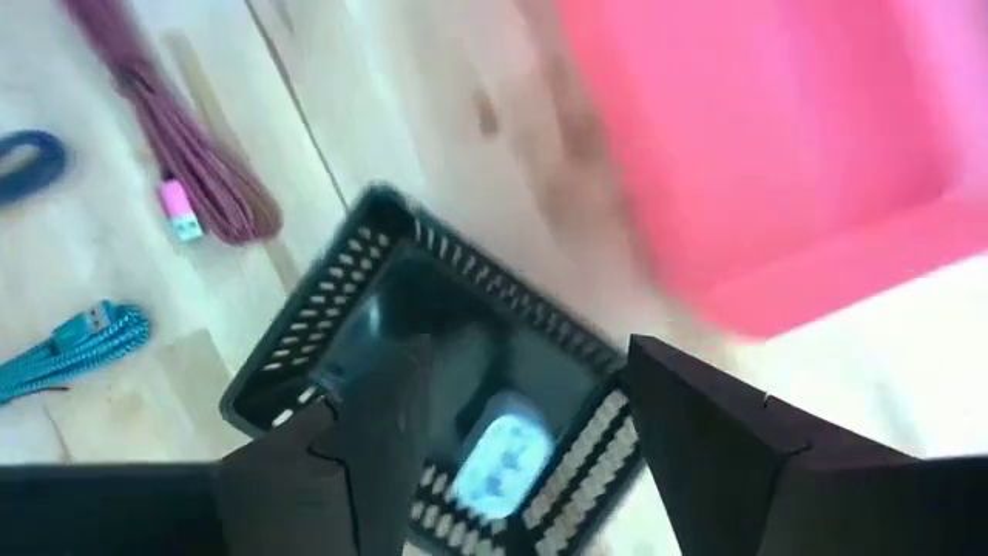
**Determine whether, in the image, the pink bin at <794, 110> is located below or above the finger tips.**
The pink bin at <794, 110> appears above the finger tips in the image.

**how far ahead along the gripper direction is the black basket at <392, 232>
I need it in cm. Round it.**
Depth-wise, along the approach, the black basket at <392, 232> lies in front of the fingers by 13 cm.

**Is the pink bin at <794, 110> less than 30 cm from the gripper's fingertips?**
yes

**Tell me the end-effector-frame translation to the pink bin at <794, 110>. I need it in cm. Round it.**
The hand-frame displacement from the fingertips to the pink bin at <794, 110> is 14 cm right, 5 cm up and 17 cm forward.

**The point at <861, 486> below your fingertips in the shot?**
Yes.

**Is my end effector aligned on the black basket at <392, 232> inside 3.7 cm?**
no

